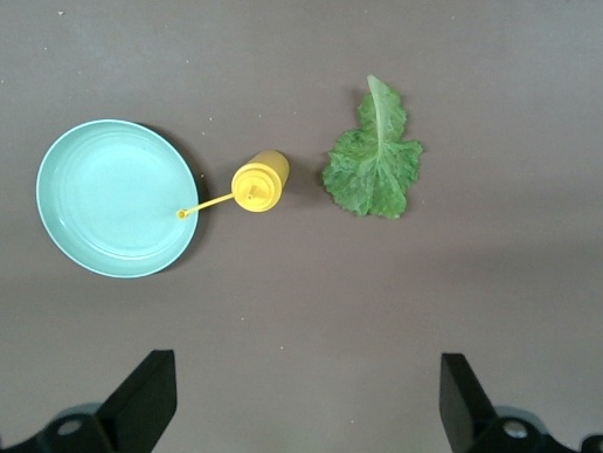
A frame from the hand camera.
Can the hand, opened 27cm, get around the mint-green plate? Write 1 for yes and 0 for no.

1

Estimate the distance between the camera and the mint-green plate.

Maybe 56.7cm.

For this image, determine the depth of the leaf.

Close to 54.9cm.

